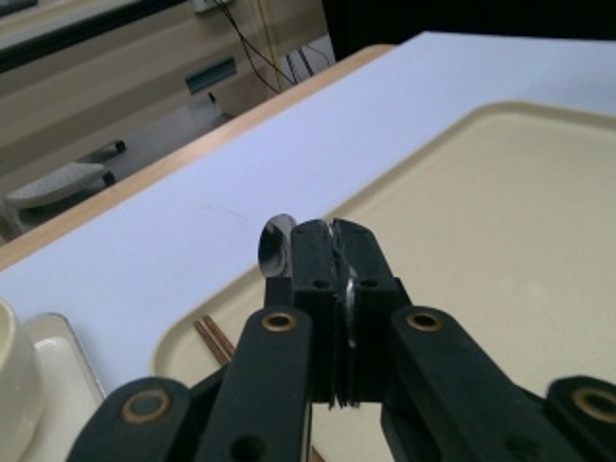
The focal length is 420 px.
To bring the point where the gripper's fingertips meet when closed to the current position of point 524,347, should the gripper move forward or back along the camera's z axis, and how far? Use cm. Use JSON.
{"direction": "forward", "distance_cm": 10.2}

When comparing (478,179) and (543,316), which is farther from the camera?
(478,179)

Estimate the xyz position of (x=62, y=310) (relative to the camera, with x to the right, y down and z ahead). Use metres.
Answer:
(-0.189, 0.062, 0.310)

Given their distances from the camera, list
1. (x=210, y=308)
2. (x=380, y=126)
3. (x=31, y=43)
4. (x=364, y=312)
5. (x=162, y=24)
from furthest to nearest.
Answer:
1. (x=162, y=24)
2. (x=31, y=43)
3. (x=380, y=126)
4. (x=210, y=308)
5. (x=364, y=312)

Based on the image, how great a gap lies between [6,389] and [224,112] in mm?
2075

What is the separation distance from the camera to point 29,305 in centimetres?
32.4

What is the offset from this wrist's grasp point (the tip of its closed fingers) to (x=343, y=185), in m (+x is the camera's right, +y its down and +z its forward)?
(0.027, -0.046, 0.248)

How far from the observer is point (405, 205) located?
0.32 meters

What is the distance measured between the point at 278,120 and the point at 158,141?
1.72 meters

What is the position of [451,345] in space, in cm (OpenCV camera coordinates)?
(2.2, 1.8, 6.6)

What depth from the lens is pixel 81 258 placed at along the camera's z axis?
1.177 feet

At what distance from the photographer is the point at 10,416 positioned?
189 millimetres

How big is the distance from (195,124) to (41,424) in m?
2.04

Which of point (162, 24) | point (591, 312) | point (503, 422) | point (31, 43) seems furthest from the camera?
point (162, 24)

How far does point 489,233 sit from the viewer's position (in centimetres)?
28.2

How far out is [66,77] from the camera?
120.0 cm

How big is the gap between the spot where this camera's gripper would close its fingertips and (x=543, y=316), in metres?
0.17

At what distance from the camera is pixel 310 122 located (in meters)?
0.47

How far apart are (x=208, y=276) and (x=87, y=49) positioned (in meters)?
1.22

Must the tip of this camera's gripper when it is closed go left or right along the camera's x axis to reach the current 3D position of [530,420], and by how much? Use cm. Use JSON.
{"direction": "right", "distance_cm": 2.4}

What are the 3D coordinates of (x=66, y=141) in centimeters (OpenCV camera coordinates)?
(-76.0, -28.1, 126.6)

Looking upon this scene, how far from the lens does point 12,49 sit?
868 millimetres

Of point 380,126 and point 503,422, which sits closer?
point 503,422

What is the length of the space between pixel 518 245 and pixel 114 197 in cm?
42.1

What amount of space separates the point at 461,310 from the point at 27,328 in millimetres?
283

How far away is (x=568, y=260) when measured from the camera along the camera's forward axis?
0.25 meters
